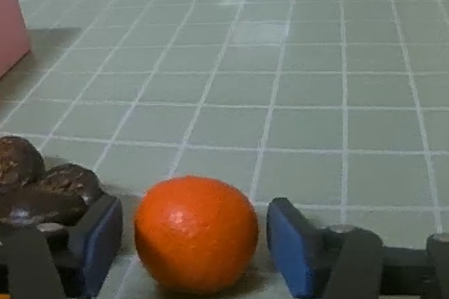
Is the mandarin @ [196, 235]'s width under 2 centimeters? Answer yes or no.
no
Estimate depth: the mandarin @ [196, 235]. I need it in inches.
about 5.2 inches
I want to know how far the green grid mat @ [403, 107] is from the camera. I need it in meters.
about 0.217 meters
